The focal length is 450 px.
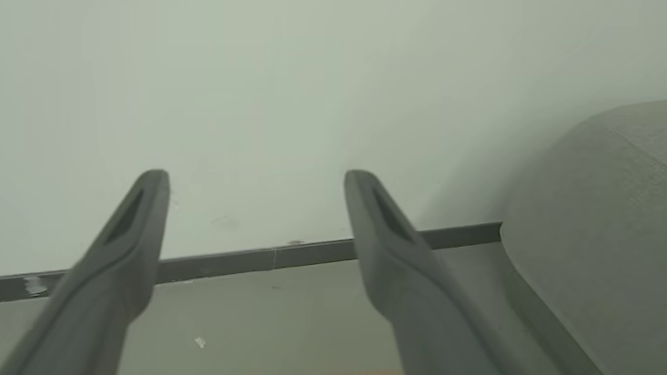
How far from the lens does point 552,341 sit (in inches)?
26.15

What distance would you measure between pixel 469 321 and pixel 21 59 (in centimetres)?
50.7

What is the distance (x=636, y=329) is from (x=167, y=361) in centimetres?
52.6

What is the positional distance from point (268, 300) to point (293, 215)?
130 millimetres

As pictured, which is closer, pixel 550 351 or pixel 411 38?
pixel 411 38

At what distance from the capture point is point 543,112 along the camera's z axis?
70.2 cm

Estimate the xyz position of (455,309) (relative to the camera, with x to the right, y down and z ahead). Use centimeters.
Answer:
(1.9, 1.9, 7.6)

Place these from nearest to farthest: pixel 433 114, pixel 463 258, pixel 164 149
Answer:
pixel 164 149, pixel 433 114, pixel 463 258

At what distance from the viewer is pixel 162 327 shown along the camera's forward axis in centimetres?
61.2

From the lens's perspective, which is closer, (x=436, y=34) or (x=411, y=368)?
(x=411, y=368)

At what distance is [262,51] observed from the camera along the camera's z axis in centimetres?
49.6

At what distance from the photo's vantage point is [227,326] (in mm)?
636

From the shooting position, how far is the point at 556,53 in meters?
0.632

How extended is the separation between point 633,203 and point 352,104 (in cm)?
31.7

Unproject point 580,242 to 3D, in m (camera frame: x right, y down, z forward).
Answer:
(0.278, 0.060, 0.563)

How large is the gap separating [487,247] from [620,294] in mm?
337

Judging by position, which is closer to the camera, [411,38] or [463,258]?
[411,38]

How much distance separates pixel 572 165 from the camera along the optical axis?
57.4cm

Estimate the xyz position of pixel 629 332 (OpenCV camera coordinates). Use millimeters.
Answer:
(300, 146, 519)

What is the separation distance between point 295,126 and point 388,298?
0.505 metres

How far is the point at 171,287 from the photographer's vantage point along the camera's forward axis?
0.664m

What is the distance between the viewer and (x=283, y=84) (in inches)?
20.99

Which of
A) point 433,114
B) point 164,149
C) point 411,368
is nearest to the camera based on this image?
point 411,368
